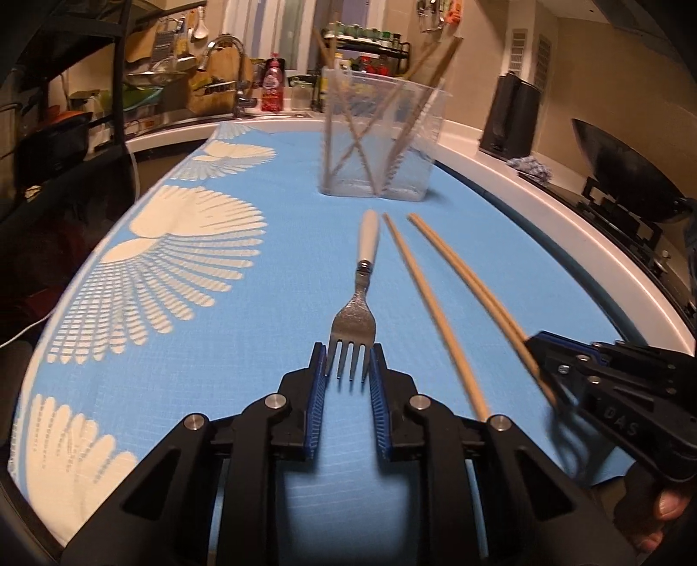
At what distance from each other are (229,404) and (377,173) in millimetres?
298

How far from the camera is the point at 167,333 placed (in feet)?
0.42

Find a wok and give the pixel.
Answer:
[627, 174]

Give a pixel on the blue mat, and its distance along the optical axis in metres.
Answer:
(269,279), 0.181 metres

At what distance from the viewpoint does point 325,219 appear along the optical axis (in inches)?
10.31

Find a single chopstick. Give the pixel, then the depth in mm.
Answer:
(429, 305), 169 mm

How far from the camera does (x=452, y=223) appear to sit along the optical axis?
294mm

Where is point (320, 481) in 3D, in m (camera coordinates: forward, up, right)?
(0.085, -0.079, -0.011)

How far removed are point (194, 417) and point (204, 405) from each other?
4.3 cm

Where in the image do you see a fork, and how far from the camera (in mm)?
(356, 301), 163 mm

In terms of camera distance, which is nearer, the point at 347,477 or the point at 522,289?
the point at 347,477

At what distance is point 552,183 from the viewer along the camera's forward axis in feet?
1.75

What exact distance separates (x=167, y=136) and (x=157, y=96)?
525 mm

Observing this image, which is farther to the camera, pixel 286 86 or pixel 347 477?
pixel 286 86

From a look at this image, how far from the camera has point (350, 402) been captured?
4.57 inches

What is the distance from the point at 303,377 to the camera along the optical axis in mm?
97

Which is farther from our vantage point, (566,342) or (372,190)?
(372,190)

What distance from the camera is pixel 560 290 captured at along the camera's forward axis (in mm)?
212

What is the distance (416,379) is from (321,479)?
0.07 m

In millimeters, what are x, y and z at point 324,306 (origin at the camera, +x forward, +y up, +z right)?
(167, -14, -16)

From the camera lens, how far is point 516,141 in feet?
1.68
